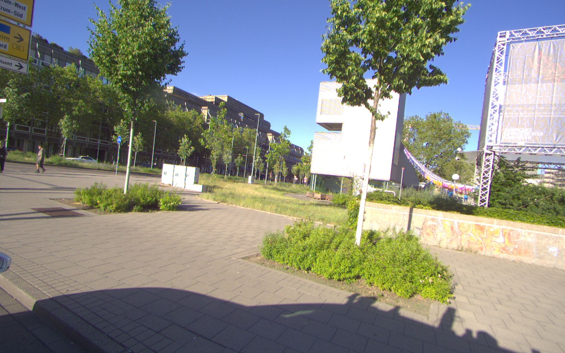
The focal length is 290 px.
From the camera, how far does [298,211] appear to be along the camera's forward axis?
36.8 ft

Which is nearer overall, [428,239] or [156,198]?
[428,239]

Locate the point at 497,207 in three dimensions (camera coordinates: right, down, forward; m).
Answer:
(10.28, 1.08, 13.98)

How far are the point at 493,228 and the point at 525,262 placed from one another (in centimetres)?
98

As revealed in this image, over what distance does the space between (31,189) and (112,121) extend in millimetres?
53231

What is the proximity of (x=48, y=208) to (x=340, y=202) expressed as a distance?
19686mm

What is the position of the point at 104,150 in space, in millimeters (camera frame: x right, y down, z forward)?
(-41013, -7578, 66557)

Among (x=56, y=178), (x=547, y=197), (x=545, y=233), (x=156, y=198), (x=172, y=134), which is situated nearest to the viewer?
(x=545, y=233)

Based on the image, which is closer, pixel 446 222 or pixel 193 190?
pixel 446 222

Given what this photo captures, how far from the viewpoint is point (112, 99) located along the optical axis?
55.1 m

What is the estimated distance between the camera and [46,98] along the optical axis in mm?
46119

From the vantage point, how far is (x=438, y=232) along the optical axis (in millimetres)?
7949

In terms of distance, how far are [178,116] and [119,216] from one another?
72585mm

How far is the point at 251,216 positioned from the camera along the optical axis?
948 centimetres

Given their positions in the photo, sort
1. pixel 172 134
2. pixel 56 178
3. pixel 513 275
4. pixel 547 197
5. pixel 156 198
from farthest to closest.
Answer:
pixel 172 134
pixel 56 178
pixel 547 197
pixel 156 198
pixel 513 275

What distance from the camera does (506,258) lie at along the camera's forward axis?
7218 mm

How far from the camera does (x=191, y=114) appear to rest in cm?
7820

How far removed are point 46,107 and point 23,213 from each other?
6072 centimetres

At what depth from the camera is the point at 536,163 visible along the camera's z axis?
16.1m

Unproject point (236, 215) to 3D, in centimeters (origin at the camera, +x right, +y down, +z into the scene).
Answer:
(-147, 95, 911)

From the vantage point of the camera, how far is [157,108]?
908 centimetres

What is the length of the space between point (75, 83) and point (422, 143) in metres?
77.3

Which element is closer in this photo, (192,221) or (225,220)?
(192,221)
